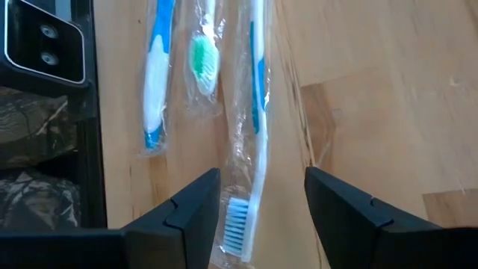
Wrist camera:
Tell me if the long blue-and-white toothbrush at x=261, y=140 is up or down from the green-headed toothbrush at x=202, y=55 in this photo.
Down

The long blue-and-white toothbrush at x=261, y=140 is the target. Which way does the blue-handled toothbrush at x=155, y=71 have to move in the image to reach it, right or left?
Right

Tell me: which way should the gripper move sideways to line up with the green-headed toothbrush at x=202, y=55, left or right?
Left

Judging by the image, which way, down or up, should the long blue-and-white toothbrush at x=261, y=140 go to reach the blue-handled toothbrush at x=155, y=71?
Up

